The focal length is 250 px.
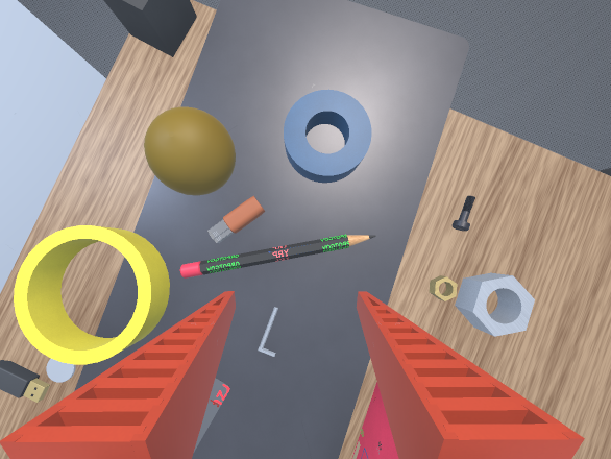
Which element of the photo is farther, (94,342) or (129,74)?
(129,74)

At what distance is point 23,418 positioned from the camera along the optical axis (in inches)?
6.98

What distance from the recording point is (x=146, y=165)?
19.6 cm

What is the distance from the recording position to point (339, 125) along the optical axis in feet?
0.644

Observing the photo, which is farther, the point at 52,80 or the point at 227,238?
the point at 52,80

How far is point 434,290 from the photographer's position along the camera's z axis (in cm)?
18.6

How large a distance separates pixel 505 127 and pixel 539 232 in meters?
1.243

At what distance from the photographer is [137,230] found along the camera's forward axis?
191 millimetres

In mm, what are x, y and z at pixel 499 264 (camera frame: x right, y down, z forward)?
(152, 28, 197)

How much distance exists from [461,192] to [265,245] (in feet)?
0.530

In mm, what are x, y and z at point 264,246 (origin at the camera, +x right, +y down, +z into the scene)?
(-33, 14, 193)

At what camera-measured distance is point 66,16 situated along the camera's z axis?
1.118 metres

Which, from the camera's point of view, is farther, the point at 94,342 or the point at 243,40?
the point at 243,40

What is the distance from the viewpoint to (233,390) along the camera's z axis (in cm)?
18.3

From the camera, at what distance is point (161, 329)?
7.29 inches

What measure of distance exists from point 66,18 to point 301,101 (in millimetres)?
1673

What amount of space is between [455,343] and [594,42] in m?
1.794
